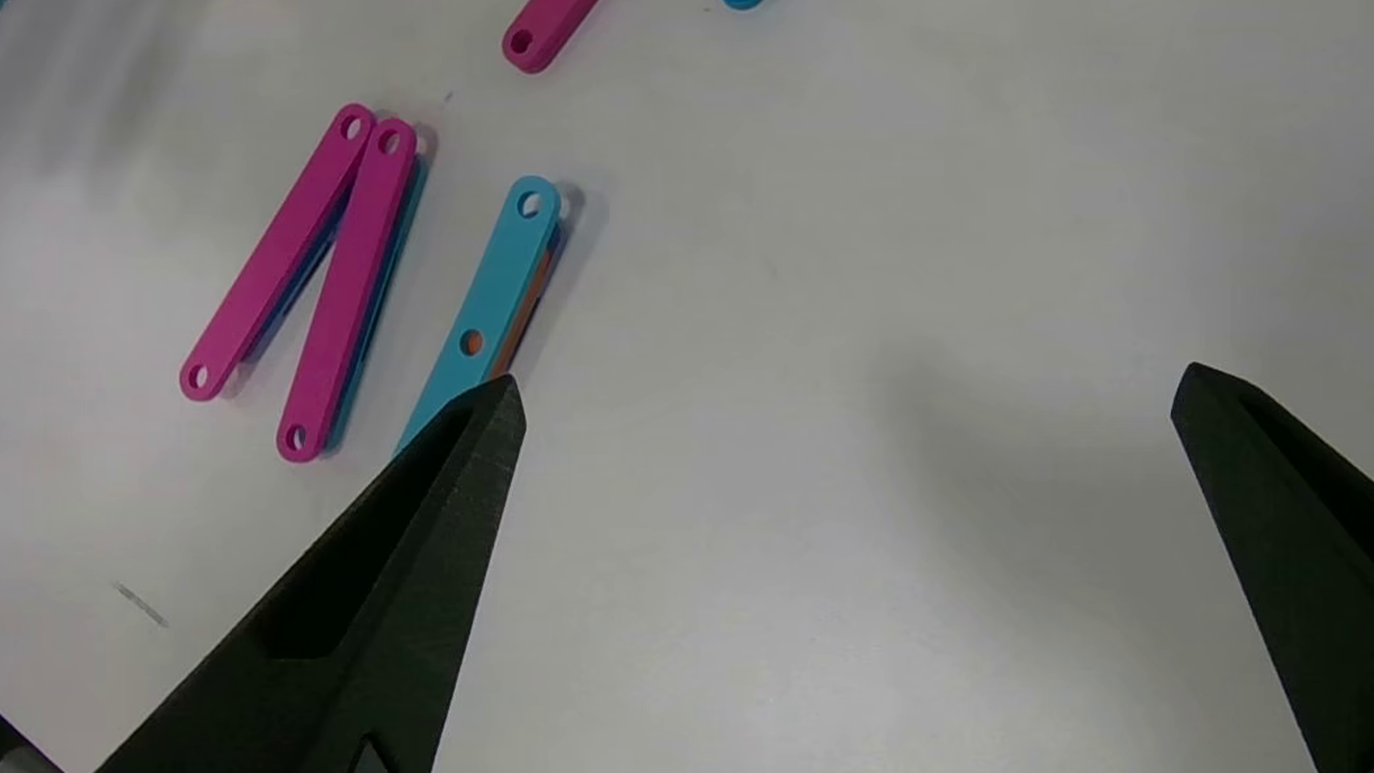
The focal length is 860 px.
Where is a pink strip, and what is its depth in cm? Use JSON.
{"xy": [389, 152], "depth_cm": 31.4}
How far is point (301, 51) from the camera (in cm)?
34.5
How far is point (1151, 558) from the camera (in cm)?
22.2
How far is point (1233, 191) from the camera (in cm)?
22.9
